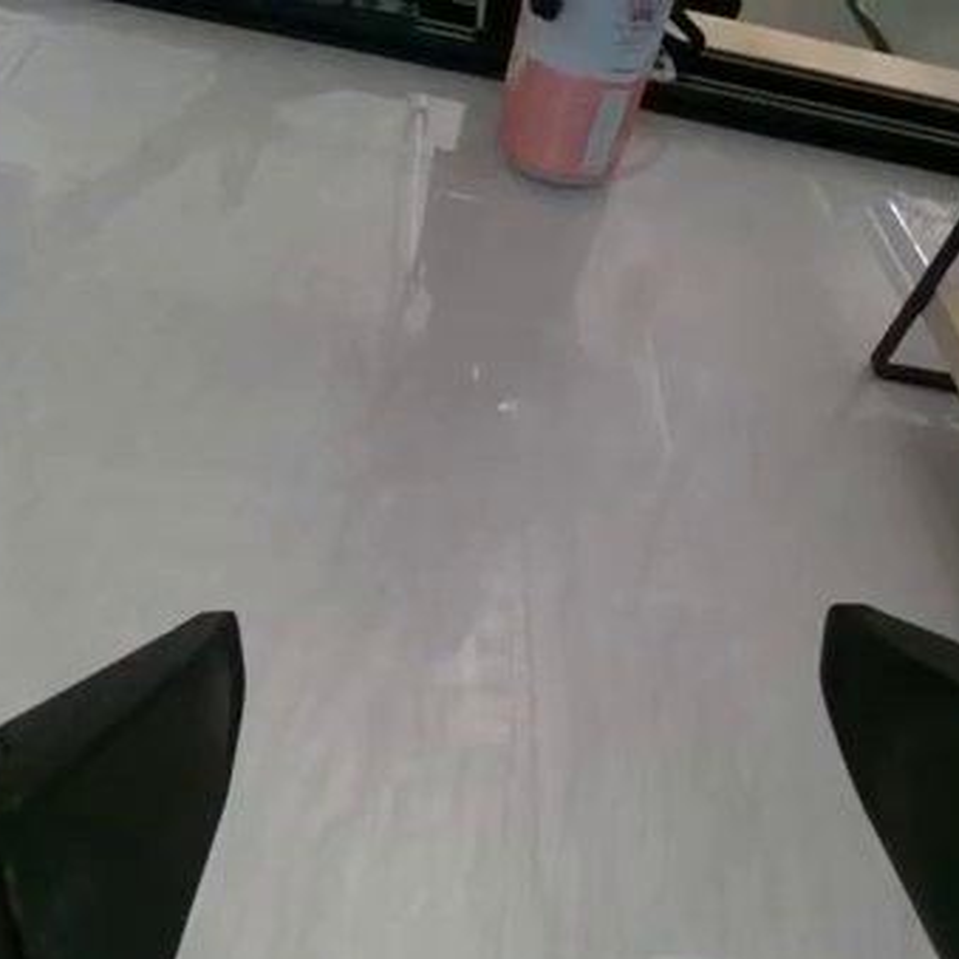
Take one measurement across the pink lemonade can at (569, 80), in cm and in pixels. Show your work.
True size ≈ 6.3 cm
Opposite edges: (511, 66), (640, 98)
Size in pixels = sqrt((640 - 511)^2 + (98 - 66)^2) = 133 px
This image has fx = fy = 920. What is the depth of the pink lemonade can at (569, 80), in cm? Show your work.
Depth = focal length * true size / size in pixels = 920 * 6.3 / 133 = 43.6 cm
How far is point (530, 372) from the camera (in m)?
0.356
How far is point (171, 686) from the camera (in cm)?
8.3
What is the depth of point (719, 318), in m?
0.405
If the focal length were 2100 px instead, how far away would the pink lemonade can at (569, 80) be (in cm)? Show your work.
Depth = focal length * true size / size in pixels = 2100 * 6.3 / 133 = 99.5 cm
